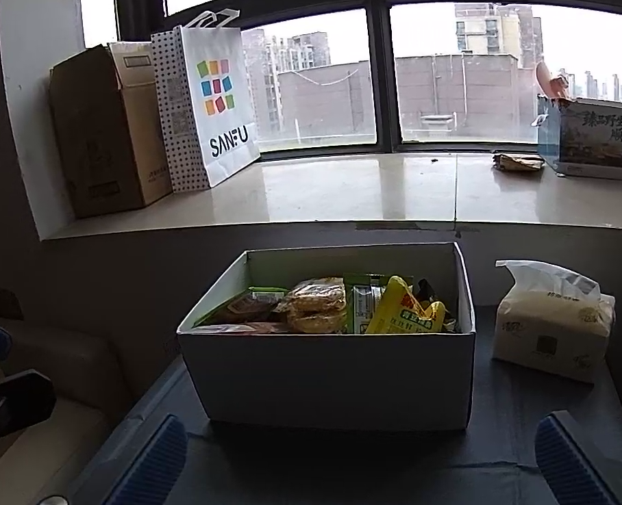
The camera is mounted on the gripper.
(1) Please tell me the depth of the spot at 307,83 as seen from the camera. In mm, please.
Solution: 1135 millimeters
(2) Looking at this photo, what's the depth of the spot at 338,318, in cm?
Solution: 47.2 centimeters
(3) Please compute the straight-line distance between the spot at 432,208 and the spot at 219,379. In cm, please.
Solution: 39.9 centimeters
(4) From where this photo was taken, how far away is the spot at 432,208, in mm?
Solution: 621 millimeters
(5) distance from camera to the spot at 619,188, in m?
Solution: 0.646 meters
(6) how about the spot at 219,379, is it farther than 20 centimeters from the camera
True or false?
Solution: True
